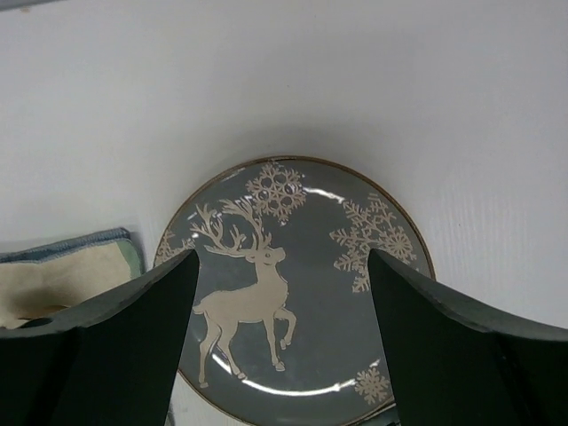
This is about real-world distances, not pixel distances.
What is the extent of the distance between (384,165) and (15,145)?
1.006 feet

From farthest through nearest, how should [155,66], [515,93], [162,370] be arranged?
[155,66] → [515,93] → [162,370]

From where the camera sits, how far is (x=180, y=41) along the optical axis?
268mm

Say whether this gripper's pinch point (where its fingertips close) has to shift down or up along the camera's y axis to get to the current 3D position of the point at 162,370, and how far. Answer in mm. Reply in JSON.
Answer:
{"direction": "down", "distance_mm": 30}

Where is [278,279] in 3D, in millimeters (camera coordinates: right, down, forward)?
(-5, 48, 272)

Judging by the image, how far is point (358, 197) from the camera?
0.250 meters

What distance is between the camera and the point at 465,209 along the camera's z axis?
0.851ft

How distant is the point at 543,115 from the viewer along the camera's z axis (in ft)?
0.810

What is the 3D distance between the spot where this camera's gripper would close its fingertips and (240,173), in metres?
0.119

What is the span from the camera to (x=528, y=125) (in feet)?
0.816

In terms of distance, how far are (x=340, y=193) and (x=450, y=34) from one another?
5.49 inches

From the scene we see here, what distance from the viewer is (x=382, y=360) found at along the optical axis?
26.4 cm

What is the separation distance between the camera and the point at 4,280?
0.921 feet

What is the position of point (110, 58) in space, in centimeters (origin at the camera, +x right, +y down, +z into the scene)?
(-14.0, -12.8, 27.5)

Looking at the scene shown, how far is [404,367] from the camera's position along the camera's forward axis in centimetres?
10.6

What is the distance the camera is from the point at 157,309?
0.103 meters

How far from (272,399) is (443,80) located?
278 millimetres

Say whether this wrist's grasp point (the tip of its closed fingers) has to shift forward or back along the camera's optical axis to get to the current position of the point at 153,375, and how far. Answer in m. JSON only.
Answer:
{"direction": "back", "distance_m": 0.049}

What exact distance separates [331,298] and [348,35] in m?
0.199

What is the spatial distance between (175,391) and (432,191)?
27.3cm

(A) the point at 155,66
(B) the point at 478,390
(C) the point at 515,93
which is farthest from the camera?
(A) the point at 155,66

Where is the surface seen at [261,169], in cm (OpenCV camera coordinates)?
(-1.7, -3.5, 25.1)

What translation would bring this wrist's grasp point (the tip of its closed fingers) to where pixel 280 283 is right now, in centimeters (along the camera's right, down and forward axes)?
(-0.2, 3.4, 12.3)

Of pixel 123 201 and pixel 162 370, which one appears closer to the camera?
pixel 162 370

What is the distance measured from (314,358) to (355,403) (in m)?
0.045

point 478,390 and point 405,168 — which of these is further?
point 405,168

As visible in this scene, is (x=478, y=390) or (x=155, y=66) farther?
(x=155, y=66)
